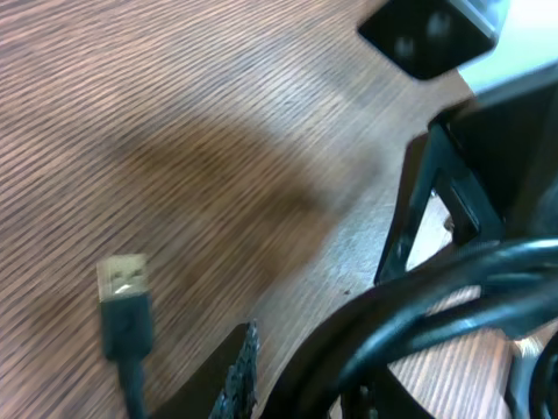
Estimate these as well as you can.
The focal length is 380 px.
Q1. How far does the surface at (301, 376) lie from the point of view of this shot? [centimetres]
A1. around 7.5 cm

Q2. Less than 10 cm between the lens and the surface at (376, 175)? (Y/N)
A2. N

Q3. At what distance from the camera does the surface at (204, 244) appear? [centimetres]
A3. around 16.1 cm

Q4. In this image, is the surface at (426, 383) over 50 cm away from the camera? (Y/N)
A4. N

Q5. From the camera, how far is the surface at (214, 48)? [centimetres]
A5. around 18.5 cm

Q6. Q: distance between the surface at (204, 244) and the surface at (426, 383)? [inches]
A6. around 6.6 in

